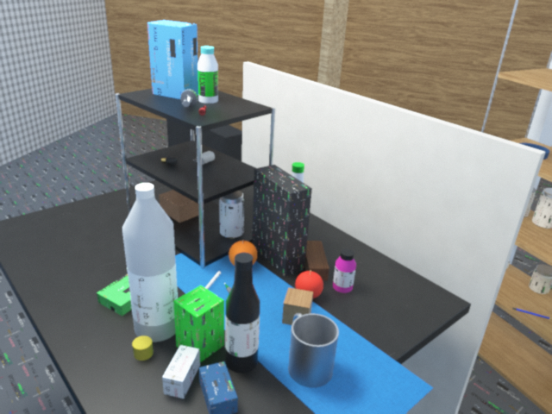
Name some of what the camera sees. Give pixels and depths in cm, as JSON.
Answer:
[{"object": "cylinder", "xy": [142, 348], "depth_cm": 86.1}, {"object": "box", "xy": [178, 206], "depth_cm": 127.1}]

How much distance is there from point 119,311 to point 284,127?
0.820m

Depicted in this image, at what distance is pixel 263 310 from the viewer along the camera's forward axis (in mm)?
1010

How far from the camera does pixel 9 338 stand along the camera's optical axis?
2012 millimetres

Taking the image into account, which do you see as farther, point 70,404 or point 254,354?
point 70,404

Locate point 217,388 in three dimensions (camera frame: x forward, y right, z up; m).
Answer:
(0.781, -0.096, -0.299)

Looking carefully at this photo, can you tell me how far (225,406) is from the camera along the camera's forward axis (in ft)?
2.513

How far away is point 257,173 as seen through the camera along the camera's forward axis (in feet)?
3.671

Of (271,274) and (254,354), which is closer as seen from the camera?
(254,354)

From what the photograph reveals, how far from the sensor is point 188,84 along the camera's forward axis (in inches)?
44.78

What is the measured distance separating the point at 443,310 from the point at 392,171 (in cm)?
39.3

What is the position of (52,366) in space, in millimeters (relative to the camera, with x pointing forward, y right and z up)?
(1892, -894, -636)

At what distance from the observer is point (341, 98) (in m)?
1.322

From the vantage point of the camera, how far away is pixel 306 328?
871 mm

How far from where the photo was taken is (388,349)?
0.927 m

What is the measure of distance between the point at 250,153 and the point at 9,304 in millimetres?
1401

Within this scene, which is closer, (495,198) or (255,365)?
(255,365)

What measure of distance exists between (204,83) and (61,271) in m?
0.548
